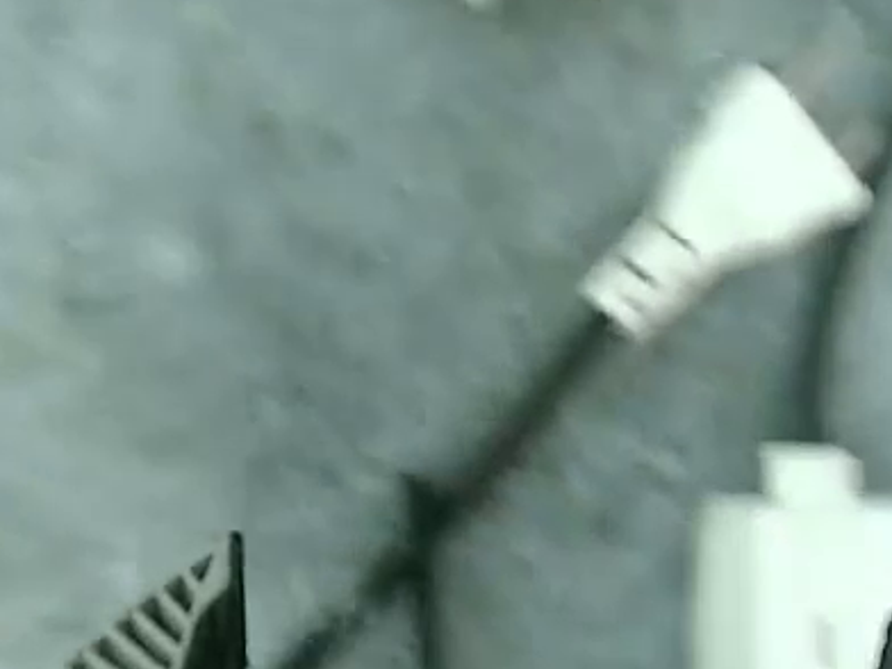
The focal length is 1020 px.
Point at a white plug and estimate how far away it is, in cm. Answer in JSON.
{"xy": [756, 185], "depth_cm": 14.2}
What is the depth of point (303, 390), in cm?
14.7
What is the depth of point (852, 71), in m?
0.157
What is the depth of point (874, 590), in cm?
13.9
